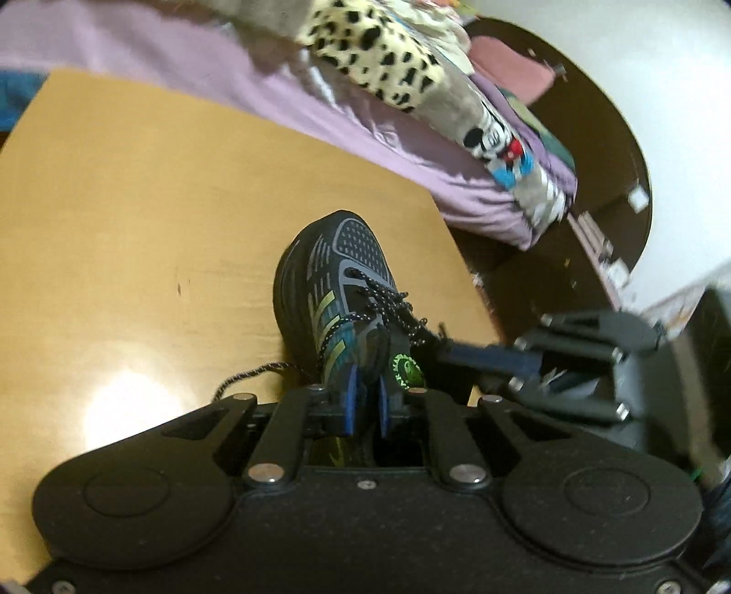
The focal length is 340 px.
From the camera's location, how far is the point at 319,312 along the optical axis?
0.214 meters

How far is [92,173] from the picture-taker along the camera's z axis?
0.188 m

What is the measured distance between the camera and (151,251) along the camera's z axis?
205 mm

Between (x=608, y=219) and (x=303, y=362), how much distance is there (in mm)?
1529

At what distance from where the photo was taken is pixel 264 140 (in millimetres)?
356

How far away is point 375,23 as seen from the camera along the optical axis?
0.390 m

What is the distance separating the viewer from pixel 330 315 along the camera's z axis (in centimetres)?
20.8

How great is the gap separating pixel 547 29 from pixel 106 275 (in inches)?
92.59

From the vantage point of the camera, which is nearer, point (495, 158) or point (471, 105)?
point (471, 105)

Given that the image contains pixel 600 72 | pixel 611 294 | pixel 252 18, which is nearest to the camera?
pixel 252 18

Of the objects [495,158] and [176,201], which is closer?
[176,201]

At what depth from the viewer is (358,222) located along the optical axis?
0.282 metres

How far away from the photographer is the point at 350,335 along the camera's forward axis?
0.614 feet

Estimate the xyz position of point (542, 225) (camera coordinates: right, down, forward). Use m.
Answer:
(0.674, -0.267, 1.174)

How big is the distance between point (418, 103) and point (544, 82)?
130.8 centimetres

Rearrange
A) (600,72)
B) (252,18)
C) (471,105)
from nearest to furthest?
1. (252,18)
2. (471,105)
3. (600,72)

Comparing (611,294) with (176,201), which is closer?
(176,201)

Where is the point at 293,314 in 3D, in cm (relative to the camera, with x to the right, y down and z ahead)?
(-5.2, 1.4, 23.8)

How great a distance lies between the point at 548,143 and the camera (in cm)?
106.7

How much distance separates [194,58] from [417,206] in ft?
1.340

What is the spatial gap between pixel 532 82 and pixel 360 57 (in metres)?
1.396

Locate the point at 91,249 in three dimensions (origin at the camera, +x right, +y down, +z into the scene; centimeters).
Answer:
(-18.3, -3.0, 17.0)

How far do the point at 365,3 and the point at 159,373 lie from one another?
0.531m
